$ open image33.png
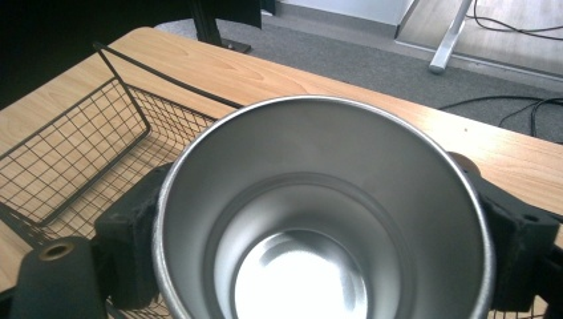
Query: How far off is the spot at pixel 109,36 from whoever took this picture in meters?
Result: Close to 1.040 m.
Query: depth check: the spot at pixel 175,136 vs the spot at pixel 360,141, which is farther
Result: It's the spot at pixel 175,136.
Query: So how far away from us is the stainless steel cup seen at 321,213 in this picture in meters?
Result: Approximately 0.120 m.
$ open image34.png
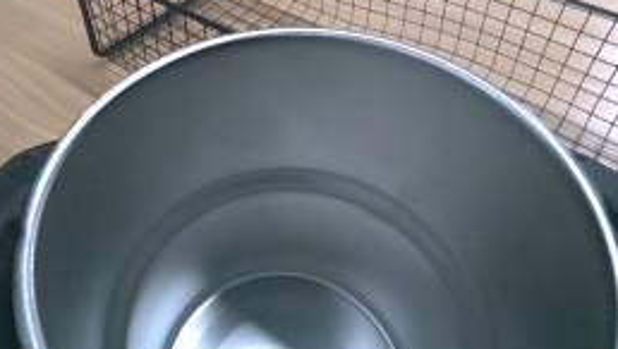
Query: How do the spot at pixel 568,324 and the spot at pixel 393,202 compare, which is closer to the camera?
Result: Closer: the spot at pixel 568,324
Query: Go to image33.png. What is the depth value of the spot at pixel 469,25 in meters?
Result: 1.651 m from the camera.
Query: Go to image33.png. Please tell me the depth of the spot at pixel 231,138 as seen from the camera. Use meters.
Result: The depth is 0.082 m.
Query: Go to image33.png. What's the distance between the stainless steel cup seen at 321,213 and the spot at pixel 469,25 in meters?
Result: 2.028 m or so.
